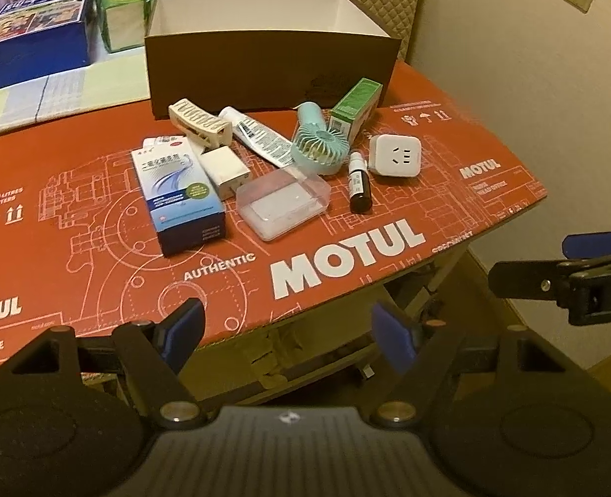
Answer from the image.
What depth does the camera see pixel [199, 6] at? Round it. 52 cm
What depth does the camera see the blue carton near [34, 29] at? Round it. 40 cm
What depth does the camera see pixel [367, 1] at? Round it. 91 cm
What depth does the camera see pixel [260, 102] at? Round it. 47 cm
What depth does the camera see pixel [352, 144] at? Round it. 46 cm
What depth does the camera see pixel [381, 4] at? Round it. 94 cm
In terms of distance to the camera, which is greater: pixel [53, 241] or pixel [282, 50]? pixel [282, 50]
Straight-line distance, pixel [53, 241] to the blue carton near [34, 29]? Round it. 40 cm
